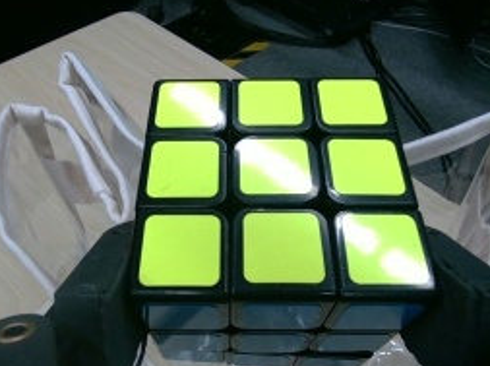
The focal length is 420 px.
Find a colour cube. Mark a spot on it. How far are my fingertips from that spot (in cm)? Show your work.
Where the fingertips would meet: pixel (266, 245), depth ≈ 11.2 cm
Colour cube: pixel (281, 275), depth ≈ 7.5 cm
Forward = object depth - fingertip depth = 7.5 - 11.2 = -3.7 cm
Right of the fingertips ≈ 0.0 cm
Down from the fingertips ≈ 0.3 cm
Total distance = √(forward² + right² + down²) = √((-3.7)² + 0.0² + 0.3²) = 3.7 cm
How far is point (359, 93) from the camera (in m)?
0.10
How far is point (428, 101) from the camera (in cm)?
152.2
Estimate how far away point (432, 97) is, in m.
1.54
